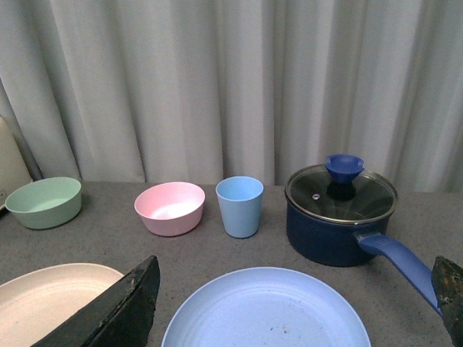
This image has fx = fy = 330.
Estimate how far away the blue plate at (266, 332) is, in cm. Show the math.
True size ≈ 22.3 cm
Edges: (168, 326), (364, 326)
Size in the image = 364 - 168 = 196 px
Depth = focal length × true size / size in the image = 330 × 22.3 / 196 = 37.5 cm
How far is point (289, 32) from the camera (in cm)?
60.3
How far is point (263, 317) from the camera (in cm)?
41.6
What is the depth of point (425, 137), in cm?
68.4
